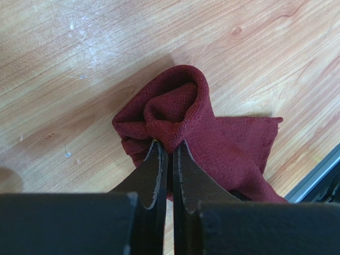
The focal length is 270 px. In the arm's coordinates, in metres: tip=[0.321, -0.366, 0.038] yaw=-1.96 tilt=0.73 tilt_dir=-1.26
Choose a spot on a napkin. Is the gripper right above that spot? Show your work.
Napkin: at (184, 104)
Where the gripper would land: (147, 125)
Gap right in the picture ≈ 0.008 m
Gap up in the picture ≈ 0.022 m
Picture right, in the arm's axes = (cos(yaw), sin(yaw)) = (cos(-1.96), sin(-1.96)) = (-0.379, -0.925)
Picture up, in the arm's axes = (-sin(yaw), cos(yaw)) = (0.925, -0.379)
Move = gap right * picture right + gap up * picture up = 0.008 * (-0.379, -0.925) + 0.022 * (0.925, -0.379) = (0.017, -0.016) m
Target = tip + move = (0.321, -0.366) + (0.017, -0.016) = (0.338, -0.382) m
Length of the move = sqrt(0.017^2 + (-0.016)^2) = 0.023 m
Lined up (within 0.02 m)? 0.023 >= 0.02, so no
